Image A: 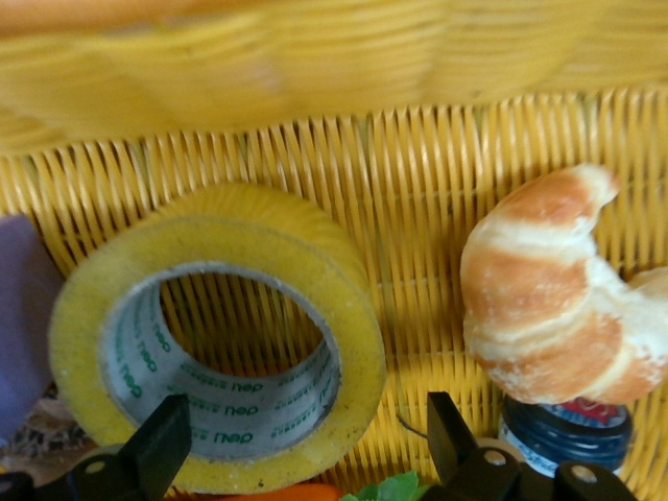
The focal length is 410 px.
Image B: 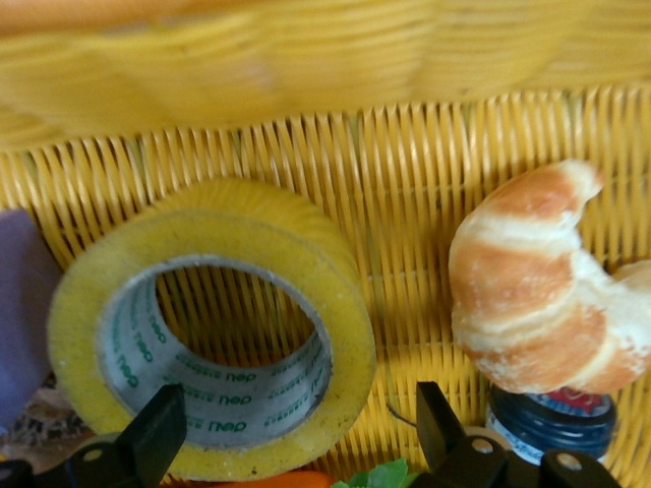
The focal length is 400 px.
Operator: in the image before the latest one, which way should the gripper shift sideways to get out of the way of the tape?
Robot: right
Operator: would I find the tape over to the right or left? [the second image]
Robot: left
